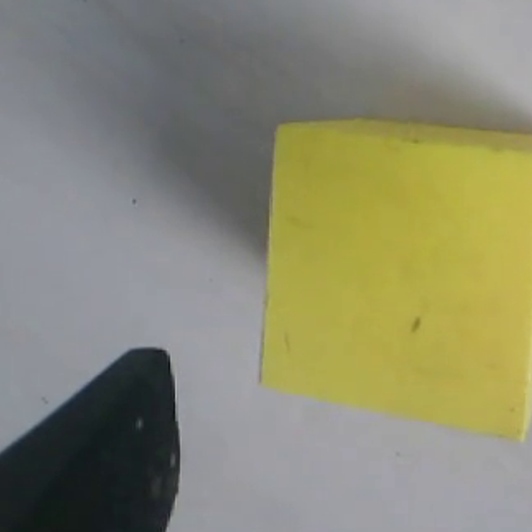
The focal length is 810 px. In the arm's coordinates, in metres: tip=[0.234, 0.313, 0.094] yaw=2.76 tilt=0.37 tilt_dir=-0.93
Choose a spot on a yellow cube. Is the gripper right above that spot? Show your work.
Yellow cube: at (417, 242)
Going straight down, the gripper lands at: (459, 302)
Error right in the picture ~ -0.010 m
Error up in the picture ~ 0.011 m
Picture right, in the arm's axes = (cos(yaw), sin(yaw)) = (cos(2.76), sin(2.76)) = (-0.928, 0.372)
Picture up, in the arm's axes = (-sin(yaw), cos(yaw)) = (-0.372, -0.928)
Move = error right * picture right + error up * picture up = -0.010 * (-0.928, 0.372) + 0.011 * (-0.372, -0.928) = (0.005, -0.014) m
Target = tip + move = (0.234, 0.313) + (0.005, -0.014) = (0.239, 0.299) m
Length of the move = sqrt(0.005**2 + (-0.014)**2) = 0.015 m
Lined up (within 0.02 m)? 0.015 < 0.02, so yes
